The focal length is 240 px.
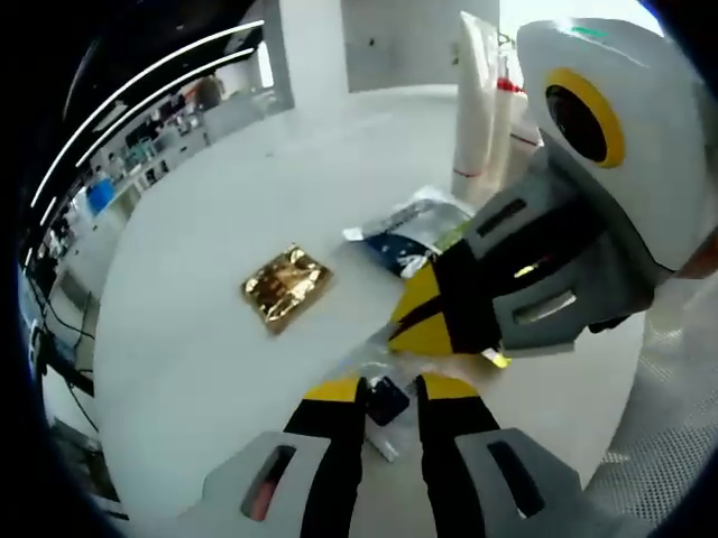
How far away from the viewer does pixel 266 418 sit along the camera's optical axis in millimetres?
112

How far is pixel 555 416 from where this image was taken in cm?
9.6

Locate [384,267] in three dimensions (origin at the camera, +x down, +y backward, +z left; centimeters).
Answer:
(-0.6, -17.6, -0.1)

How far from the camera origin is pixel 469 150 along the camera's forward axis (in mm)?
180

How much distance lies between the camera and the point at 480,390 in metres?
0.116

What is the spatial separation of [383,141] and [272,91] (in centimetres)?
89.5

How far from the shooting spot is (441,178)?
25.9 centimetres

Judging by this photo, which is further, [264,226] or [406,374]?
[264,226]

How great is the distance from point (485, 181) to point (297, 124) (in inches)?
21.67

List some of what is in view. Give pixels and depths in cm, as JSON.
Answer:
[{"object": "dark label", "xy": [385, 400], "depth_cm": 11.5}]

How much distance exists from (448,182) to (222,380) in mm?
289

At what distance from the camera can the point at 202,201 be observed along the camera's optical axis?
30.1cm

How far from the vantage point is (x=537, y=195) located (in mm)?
80

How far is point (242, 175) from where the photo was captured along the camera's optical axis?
13.15 inches

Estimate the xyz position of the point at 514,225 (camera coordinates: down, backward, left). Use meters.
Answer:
(-0.021, -0.088, -0.056)

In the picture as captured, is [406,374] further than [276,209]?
No

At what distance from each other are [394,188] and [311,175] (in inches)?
4.84
